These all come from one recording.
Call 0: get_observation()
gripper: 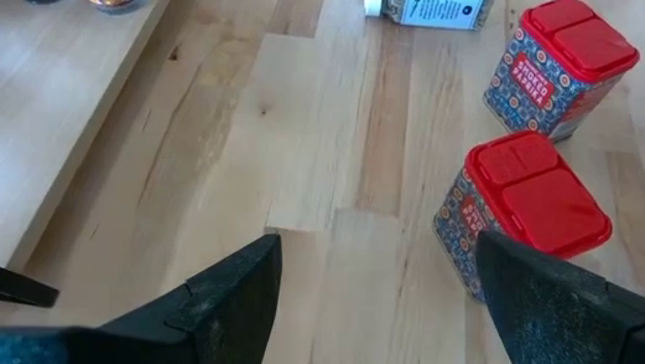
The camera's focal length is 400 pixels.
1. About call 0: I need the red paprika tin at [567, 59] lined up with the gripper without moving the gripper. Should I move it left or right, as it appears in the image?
Left
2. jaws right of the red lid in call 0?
No
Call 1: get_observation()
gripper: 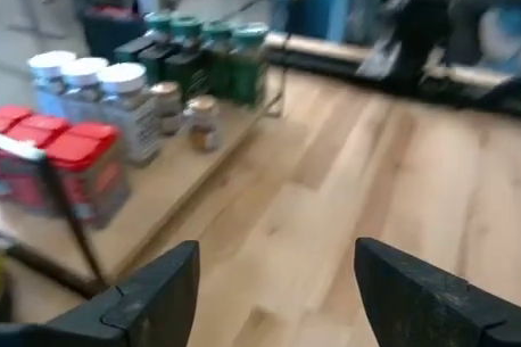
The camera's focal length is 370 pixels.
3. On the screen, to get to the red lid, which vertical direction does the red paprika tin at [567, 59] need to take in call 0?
Down
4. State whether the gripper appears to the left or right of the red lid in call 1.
Right
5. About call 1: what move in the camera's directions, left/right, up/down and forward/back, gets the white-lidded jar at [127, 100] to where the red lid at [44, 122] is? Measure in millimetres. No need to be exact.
70mm to the left, 29mm down, 33mm back
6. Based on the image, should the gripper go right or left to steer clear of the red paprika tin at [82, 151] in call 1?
Right
